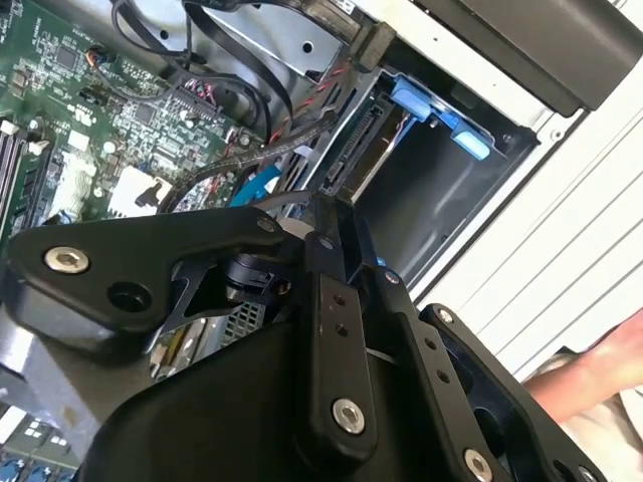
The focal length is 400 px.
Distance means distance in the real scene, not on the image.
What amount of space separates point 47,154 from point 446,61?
0.987ft

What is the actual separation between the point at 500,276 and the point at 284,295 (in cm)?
32.9

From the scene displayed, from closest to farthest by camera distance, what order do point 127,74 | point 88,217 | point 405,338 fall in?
point 405,338 < point 127,74 < point 88,217

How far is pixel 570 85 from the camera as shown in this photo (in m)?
0.143

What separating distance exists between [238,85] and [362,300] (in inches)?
8.57

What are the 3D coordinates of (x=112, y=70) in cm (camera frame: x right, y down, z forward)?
(-14.7, -12.0, 27.9)

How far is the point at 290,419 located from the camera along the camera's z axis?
69 millimetres

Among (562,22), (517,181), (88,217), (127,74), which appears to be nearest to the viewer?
(562,22)

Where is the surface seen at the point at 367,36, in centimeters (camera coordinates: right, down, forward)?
(1.4, -6.2, 12.2)

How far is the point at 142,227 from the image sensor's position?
0.086 metres

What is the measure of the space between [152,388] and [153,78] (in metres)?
0.274

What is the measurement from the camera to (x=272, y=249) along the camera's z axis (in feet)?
0.354

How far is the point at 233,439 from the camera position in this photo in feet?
0.201

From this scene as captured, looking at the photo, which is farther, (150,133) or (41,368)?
(150,133)

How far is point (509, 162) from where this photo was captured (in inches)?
6.65

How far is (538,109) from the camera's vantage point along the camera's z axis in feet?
0.487

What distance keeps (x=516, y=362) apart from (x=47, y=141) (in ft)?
1.634

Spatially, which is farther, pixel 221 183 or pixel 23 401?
pixel 221 183

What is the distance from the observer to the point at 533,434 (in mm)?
84

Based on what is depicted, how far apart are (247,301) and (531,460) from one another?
75mm

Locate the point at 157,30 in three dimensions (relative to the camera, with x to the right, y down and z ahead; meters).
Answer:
(-0.114, -0.147, 0.277)

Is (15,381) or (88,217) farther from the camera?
(88,217)

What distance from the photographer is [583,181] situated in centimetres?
33.6
